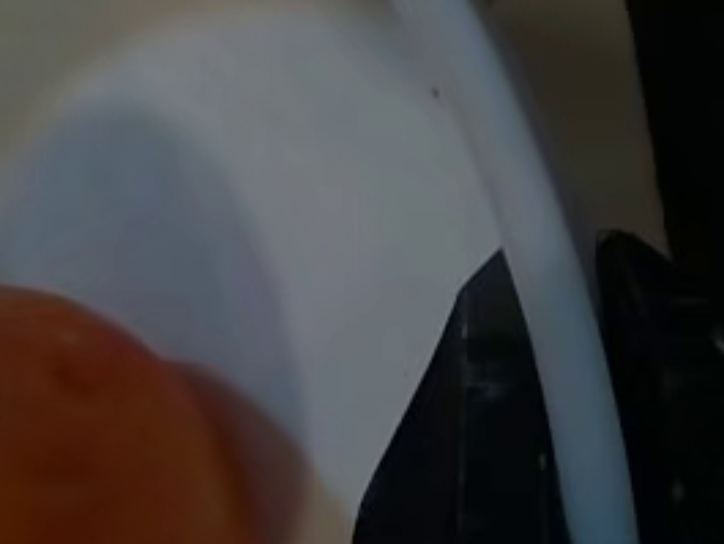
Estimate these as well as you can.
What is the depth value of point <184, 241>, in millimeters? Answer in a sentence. Along the camera's viewing axis, point <184, 241> is 154 millimetres out.
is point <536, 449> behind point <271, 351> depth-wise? no
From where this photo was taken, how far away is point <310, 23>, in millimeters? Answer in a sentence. The distance from the camera to point <310, 23> comes out to 128 millimetres.
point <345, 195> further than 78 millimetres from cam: yes
